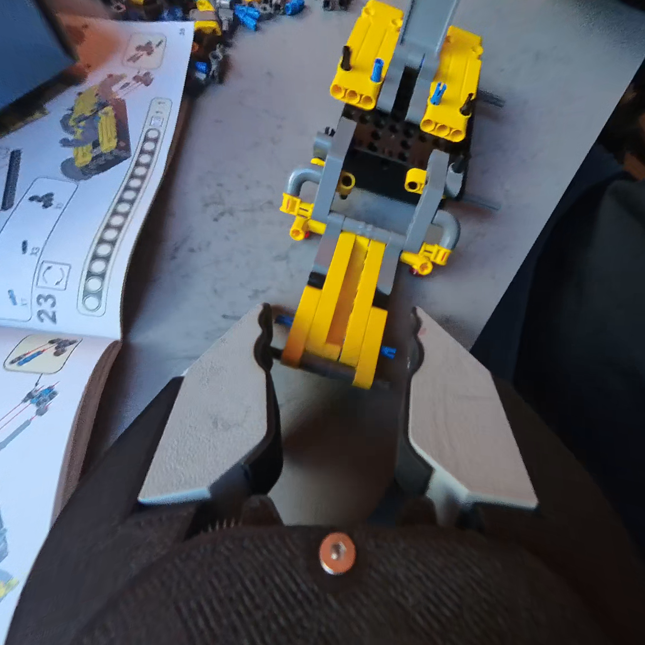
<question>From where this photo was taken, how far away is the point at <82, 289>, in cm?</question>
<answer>14.0 centimeters.</answer>
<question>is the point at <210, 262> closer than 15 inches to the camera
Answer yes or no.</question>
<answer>Yes.</answer>
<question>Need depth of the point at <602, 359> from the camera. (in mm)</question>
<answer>196 millimeters.</answer>
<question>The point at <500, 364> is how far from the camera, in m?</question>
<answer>0.239 meters.</answer>
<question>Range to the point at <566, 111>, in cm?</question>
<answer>22.1 centimeters.</answer>
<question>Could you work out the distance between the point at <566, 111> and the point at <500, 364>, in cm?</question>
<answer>19.1 centimeters.</answer>
